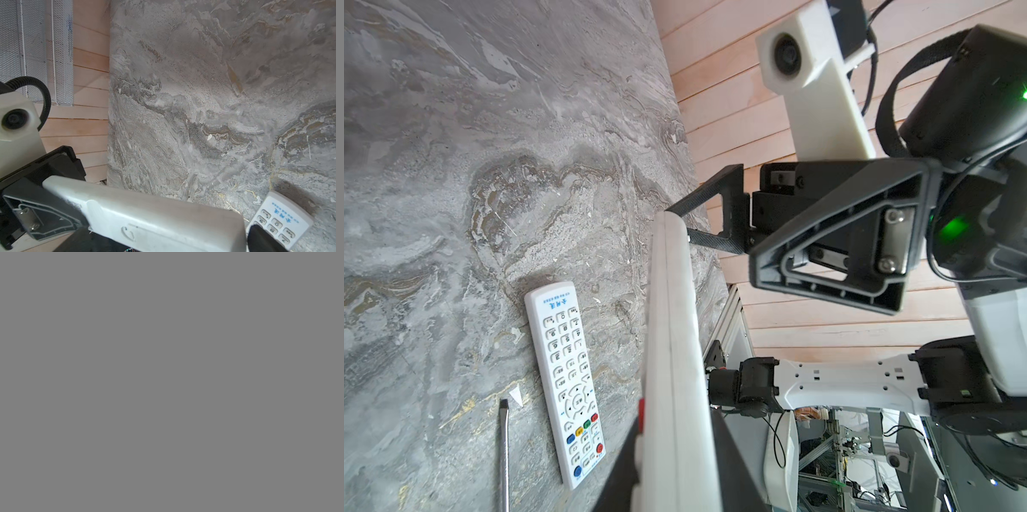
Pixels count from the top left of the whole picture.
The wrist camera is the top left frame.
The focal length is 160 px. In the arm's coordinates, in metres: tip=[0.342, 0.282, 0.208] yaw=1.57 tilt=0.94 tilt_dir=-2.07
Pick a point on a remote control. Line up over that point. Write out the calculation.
Remote control: at (280, 219)
Where the gripper would land: (170, 233)
Offset right in the image ≈ 0.015 m
Offset up in the image ≈ -0.044 m (measured parallel to the ground, though from here the point appears above the landing spot)
Image right, in the arm's axes = (cos(yaw), sin(yaw)) = (cos(1.57), sin(1.57)) = (0.001, 1.000)
Image up, in the arm's axes = (-sin(yaw), cos(yaw)) = (-1.000, 0.001)
Move = offset right × image right + offset up × image up = 0.015 × (0.001, 1.000) + (-0.044) × (-1.000, 0.001) = (0.044, 0.015) m
Target = tip + move = (0.342, 0.282) + (0.044, 0.015) = (0.386, 0.297) m
Distance to move = √(0.044² + 0.015²) = 0.046 m
Lined up before moving (within 0.02 m)? 0.046 ≥ 0.02, so no
